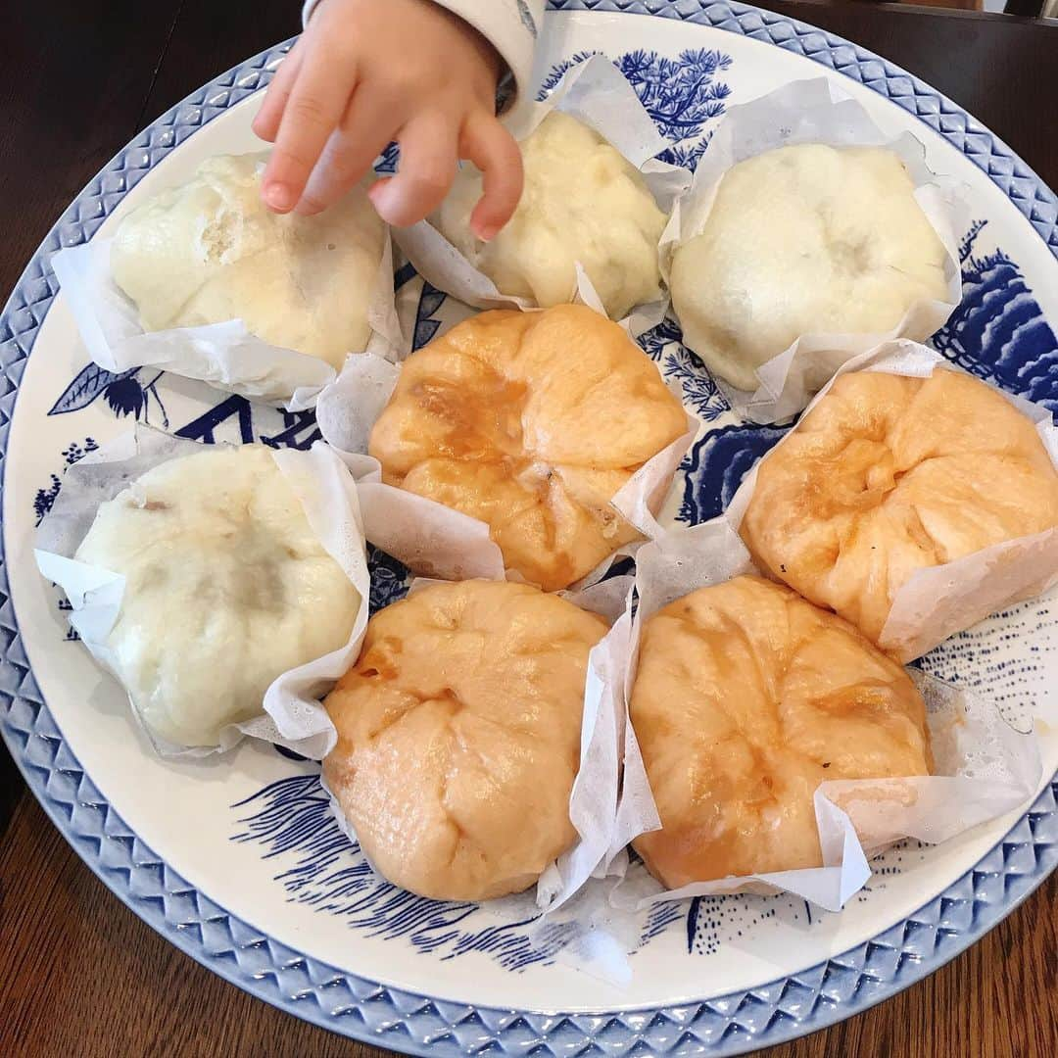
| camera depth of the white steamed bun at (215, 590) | 15.6 in |
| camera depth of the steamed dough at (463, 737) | 14.9 in |
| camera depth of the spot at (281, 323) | 17.3 in |
